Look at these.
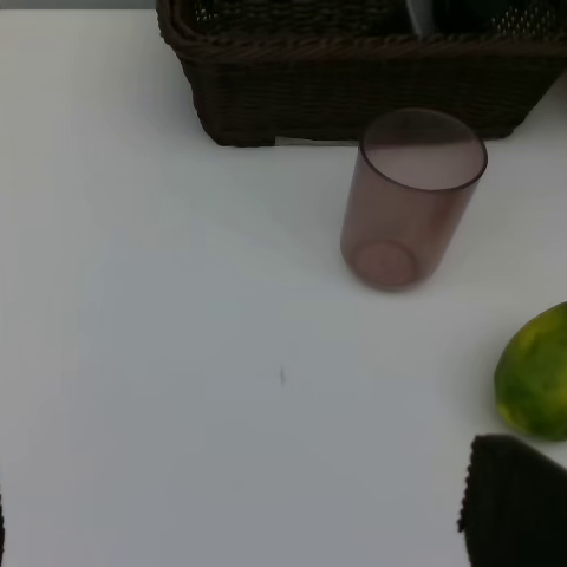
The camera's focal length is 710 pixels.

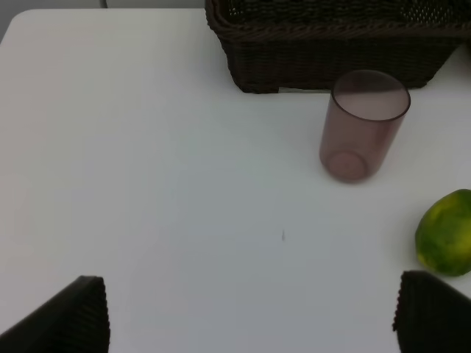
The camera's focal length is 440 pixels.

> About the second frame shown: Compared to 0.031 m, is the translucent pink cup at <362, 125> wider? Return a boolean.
True
